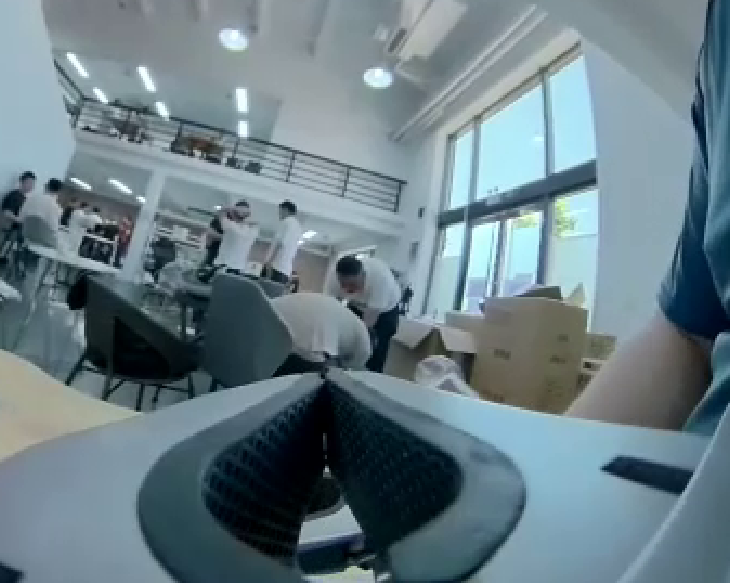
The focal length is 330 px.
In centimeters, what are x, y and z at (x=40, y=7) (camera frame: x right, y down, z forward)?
(-326.4, -284.2, 144.7)

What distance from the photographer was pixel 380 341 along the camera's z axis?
2613 mm

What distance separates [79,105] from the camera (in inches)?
166.01

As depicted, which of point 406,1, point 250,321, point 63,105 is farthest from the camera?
point 406,1

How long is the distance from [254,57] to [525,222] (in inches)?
225.70

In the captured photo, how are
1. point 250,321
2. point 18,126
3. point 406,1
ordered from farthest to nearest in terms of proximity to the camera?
point 406,1, point 18,126, point 250,321

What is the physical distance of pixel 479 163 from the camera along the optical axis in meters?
5.34

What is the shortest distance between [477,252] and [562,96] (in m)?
2.53

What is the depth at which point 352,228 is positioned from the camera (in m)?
6.32

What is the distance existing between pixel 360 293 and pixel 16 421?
1.98 meters

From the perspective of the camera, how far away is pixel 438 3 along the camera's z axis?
3.61m

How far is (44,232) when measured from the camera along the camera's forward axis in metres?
2.22

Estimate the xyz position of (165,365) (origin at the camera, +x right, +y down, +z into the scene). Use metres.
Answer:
(-0.677, 0.291, 1.026)

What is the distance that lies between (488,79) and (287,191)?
3.87m

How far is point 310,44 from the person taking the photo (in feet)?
17.32

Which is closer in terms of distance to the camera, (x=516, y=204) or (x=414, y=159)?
(x=516, y=204)

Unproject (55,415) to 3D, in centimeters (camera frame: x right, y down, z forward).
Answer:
(-60.9, 30.3, 49.3)

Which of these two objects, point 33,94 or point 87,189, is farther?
point 87,189

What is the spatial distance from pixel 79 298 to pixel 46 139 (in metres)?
3.83

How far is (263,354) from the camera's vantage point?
42.02 inches

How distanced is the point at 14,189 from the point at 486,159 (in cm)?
679.5

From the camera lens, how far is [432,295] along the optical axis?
19.430 feet

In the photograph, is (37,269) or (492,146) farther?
(492,146)
